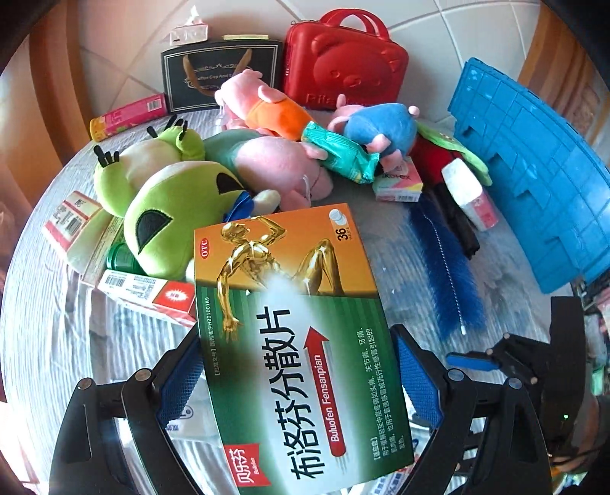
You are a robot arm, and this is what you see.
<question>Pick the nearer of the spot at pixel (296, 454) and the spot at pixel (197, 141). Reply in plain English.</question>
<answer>The spot at pixel (296, 454).</answer>
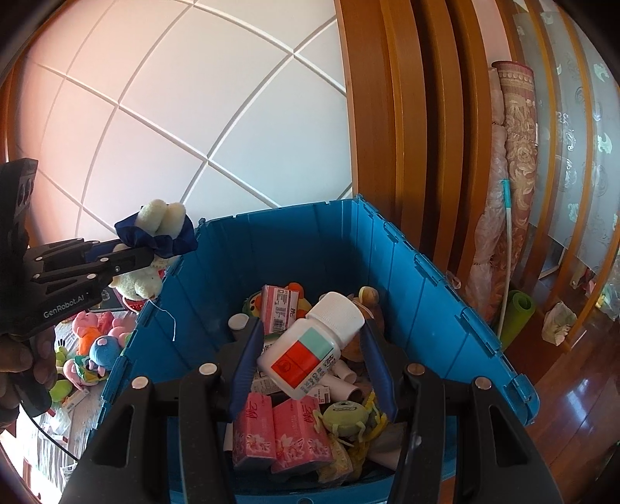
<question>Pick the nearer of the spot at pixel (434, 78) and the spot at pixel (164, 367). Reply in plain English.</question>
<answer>The spot at pixel (164, 367).</answer>
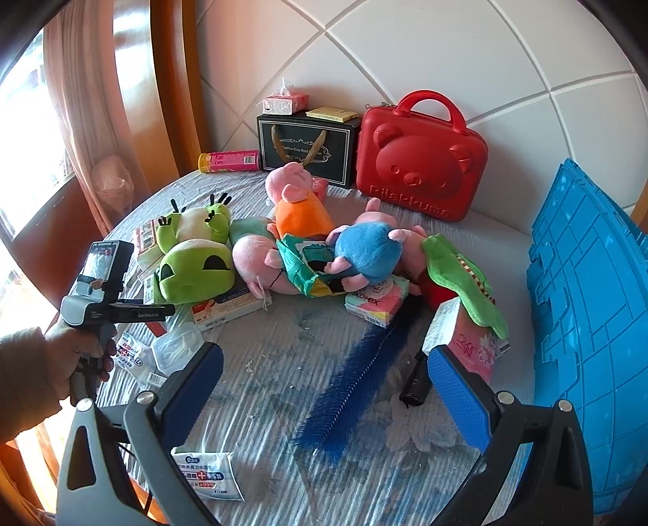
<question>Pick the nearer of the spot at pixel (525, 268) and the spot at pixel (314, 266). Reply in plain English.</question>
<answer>The spot at pixel (314, 266).</answer>
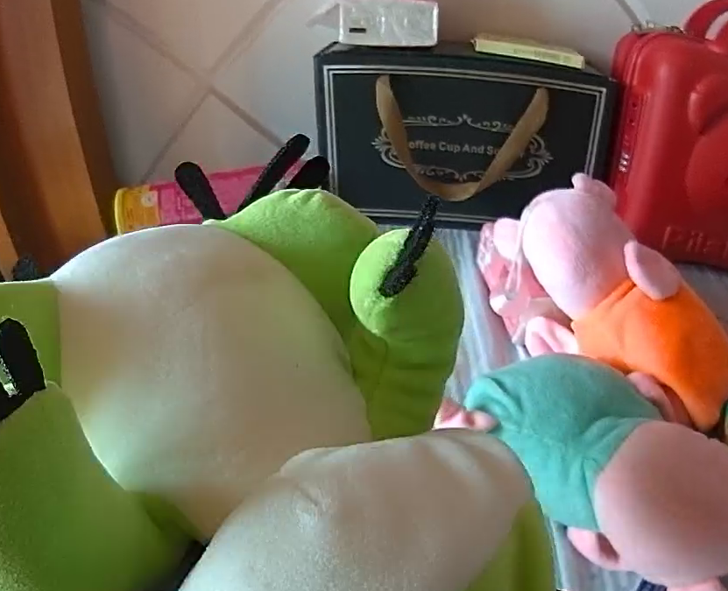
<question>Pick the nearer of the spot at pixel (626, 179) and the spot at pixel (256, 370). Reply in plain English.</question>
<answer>The spot at pixel (256, 370).</answer>
